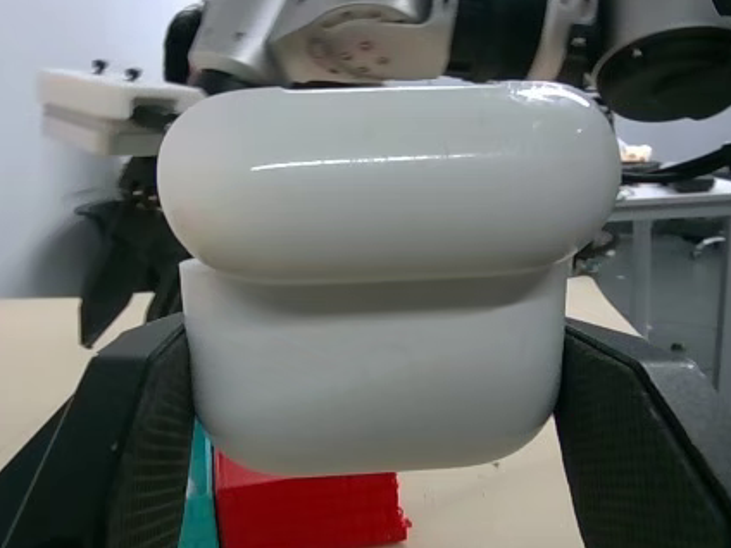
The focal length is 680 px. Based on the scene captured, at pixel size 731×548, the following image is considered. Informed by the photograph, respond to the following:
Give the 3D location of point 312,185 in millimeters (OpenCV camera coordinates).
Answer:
(-6, -10, 75)

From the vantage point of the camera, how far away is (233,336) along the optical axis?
0.085m

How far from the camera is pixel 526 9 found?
299mm

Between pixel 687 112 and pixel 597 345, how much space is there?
0.265m

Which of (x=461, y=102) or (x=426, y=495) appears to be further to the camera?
(x=426, y=495)

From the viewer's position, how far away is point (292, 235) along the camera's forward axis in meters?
0.075

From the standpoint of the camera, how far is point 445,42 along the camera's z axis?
30.4 cm

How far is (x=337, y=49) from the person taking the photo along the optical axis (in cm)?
30.2

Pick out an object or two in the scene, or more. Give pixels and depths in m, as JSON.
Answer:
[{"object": "case", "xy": [385, 293], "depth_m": 0.085}]

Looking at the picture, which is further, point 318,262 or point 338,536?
point 338,536

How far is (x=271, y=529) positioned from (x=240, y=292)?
22.8 centimetres

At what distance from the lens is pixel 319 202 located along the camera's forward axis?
7.5cm

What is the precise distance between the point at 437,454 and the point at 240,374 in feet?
0.092

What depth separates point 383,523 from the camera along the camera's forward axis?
301mm

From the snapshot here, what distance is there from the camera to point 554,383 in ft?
0.295

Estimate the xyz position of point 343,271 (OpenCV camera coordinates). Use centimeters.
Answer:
(-0.3, 0.0, 7.9)
